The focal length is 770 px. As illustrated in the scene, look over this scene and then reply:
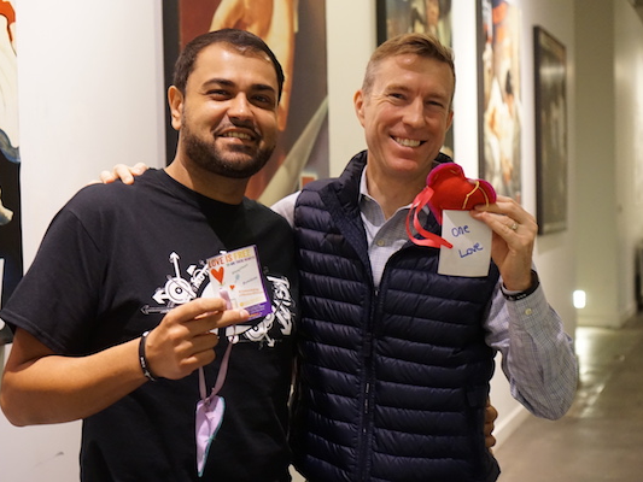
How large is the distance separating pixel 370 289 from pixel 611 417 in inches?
191

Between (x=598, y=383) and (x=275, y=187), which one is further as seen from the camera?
(x=598, y=383)

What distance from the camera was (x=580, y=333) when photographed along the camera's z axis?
10127 millimetres

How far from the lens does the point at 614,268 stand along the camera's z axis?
1030cm

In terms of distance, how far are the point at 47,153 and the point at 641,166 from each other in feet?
39.9

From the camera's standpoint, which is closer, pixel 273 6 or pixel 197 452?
pixel 197 452

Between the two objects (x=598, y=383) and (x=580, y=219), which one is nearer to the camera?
(x=598, y=383)

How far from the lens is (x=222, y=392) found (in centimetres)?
162

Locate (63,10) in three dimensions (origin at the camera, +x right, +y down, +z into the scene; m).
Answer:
(-0.67, -0.60, 2.00)

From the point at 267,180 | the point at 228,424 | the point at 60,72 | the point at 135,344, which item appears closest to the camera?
the point at 135,344

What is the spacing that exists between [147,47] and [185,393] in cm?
116

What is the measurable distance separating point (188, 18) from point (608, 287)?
359 inches

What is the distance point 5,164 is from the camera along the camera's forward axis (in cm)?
180

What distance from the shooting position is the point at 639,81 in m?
12.4

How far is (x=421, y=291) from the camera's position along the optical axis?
1.76 m

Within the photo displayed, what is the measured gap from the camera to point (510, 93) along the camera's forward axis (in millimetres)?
5456

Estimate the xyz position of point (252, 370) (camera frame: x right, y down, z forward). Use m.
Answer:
(-0.15, 0.28, 1.67)

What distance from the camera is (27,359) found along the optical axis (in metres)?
1.44

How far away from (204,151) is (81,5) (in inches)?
27.2

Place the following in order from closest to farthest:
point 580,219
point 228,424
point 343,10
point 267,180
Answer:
point 228,424, point 267,180, point 343,10, point 580,219

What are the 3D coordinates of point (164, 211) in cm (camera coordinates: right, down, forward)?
(-34, -6, 165)

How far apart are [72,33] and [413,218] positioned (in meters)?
1.03

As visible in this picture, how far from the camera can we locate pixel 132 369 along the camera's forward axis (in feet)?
4.48
